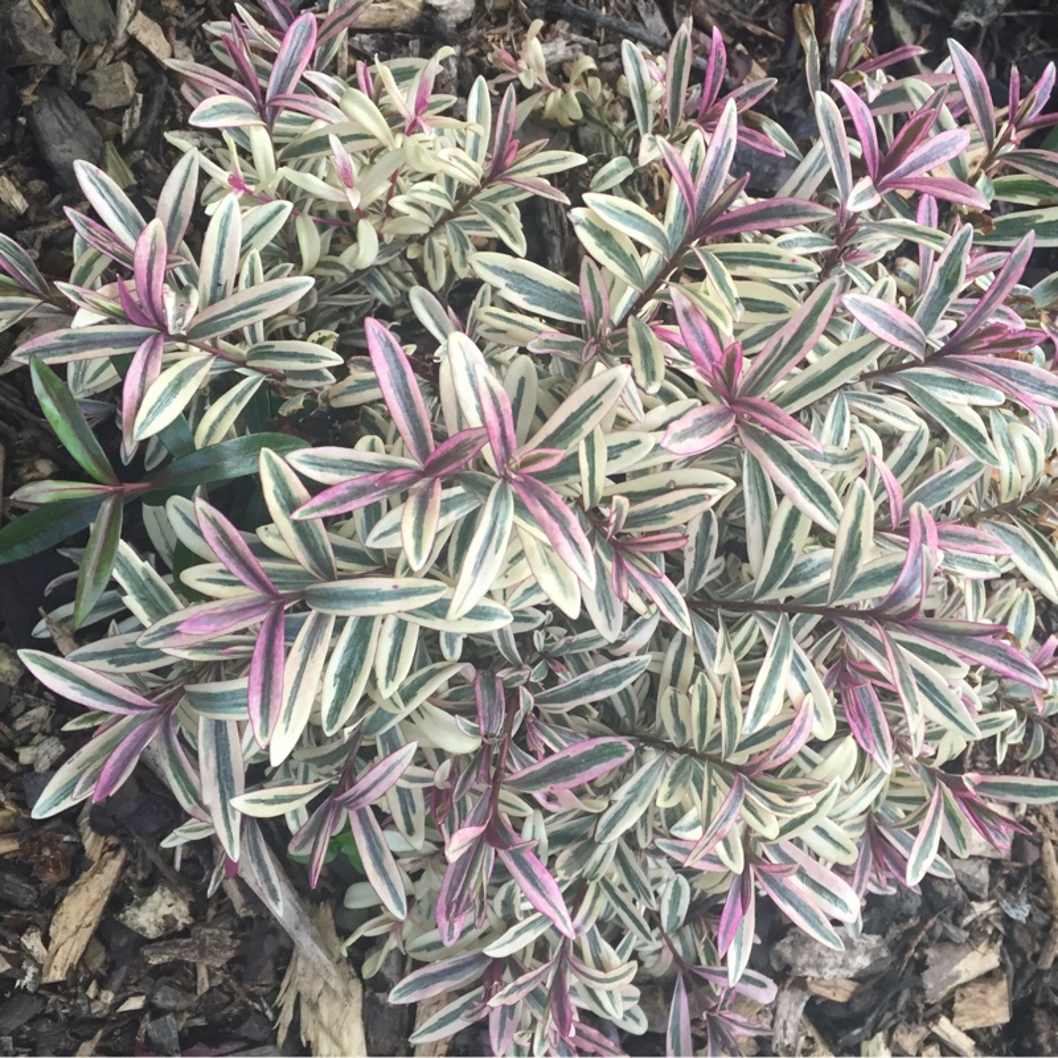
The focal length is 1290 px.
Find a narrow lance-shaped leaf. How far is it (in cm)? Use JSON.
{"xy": [400, 390], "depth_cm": 33.7}
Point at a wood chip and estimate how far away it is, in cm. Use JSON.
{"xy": [82, 910], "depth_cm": 47.4}
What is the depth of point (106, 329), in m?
0.36
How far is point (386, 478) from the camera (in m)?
0.33
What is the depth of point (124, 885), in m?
0.48
